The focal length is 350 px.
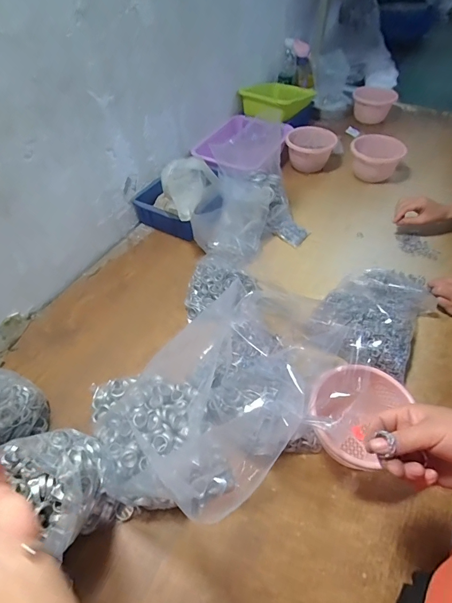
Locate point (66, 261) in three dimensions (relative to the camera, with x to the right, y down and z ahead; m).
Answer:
(-0.353, -0.089, 0.782)

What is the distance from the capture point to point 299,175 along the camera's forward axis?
3.359 feet

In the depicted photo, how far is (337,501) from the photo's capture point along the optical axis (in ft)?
1.644

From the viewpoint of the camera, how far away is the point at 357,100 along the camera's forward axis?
1126 mm

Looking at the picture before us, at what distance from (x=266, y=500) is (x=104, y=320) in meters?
0.451

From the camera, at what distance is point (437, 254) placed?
31.15 inches

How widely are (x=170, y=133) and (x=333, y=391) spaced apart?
801 millimetres

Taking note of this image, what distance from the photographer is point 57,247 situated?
2.465 ft

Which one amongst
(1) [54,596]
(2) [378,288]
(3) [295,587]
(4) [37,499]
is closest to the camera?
(1) [54,596]

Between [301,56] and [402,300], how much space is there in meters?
1.017

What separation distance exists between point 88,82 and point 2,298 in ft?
1.462

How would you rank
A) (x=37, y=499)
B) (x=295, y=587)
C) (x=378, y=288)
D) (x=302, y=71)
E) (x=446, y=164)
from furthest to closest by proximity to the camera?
(x=302, y=71) → (x=446, y=164) → (x=378, y=288) → (x=295, y=587) → (x=37, y=499)

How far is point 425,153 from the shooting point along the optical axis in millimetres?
975

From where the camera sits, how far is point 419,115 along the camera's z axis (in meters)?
1.060

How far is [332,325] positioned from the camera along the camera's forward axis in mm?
633

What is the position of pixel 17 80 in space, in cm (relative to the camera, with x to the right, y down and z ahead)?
(-33.3, -35.3, 56.4)

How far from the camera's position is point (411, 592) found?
0.383m

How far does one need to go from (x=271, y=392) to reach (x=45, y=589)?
392 mm

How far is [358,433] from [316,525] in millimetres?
146

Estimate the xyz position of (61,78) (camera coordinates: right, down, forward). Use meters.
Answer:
(-0.293, -0.395, 0.627)

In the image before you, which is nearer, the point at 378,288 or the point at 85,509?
the point at 85,509

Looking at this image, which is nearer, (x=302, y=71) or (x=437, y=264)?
(x=437, y=264)

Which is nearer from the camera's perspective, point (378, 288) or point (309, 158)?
point (378, 288)
